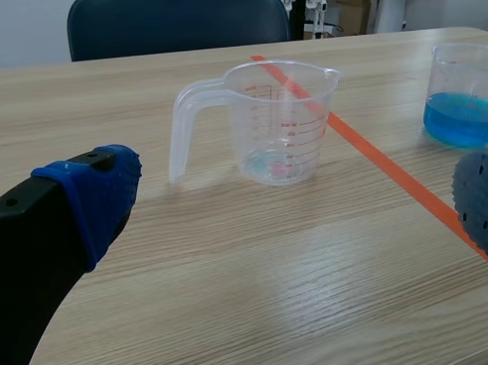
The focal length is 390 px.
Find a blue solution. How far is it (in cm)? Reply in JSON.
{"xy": [462, 120], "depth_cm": 38.4}
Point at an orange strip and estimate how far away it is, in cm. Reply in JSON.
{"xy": [431, 202], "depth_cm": 32.5}
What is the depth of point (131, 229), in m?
0.29
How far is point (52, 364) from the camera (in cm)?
20.0
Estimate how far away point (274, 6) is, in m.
0.83
